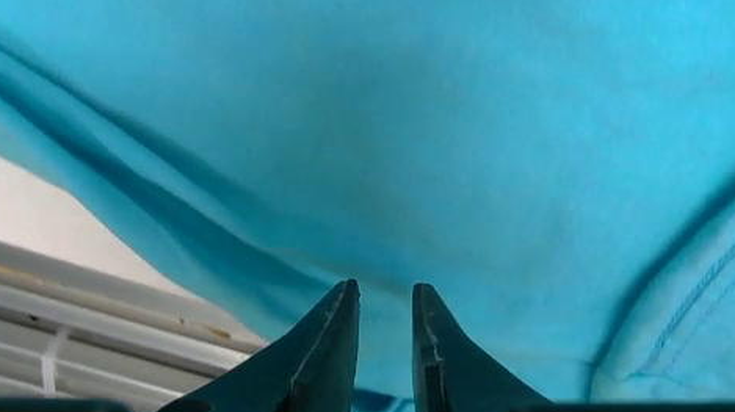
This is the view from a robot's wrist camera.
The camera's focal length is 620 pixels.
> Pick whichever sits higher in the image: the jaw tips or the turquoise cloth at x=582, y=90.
The turquoise cloth at x=582, y=90
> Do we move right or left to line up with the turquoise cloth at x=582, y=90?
right
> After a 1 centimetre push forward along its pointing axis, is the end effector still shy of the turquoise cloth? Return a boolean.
True
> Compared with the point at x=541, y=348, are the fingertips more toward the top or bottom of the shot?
Top
